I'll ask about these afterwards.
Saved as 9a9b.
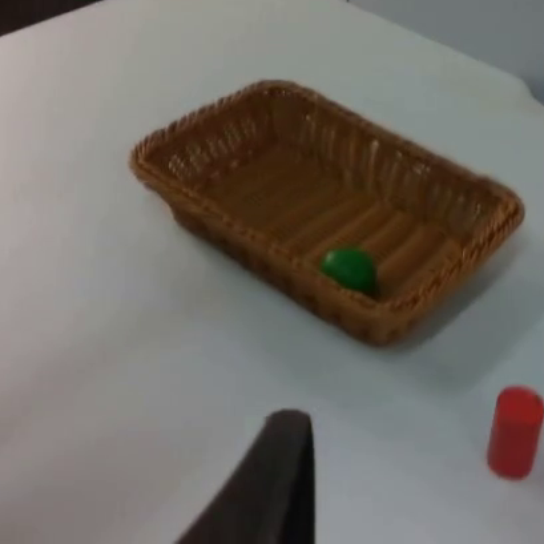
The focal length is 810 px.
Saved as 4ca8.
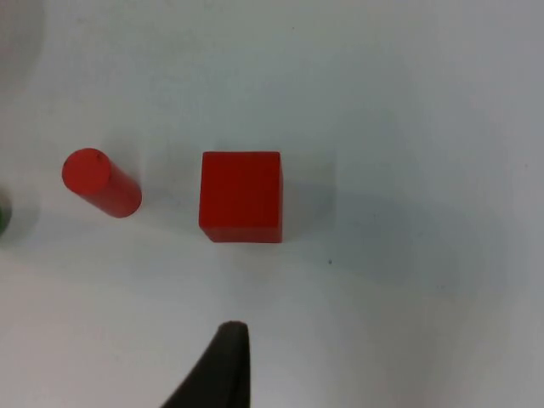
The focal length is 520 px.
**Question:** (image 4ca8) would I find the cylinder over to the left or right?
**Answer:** Left.

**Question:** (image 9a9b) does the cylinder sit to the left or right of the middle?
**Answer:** Right.

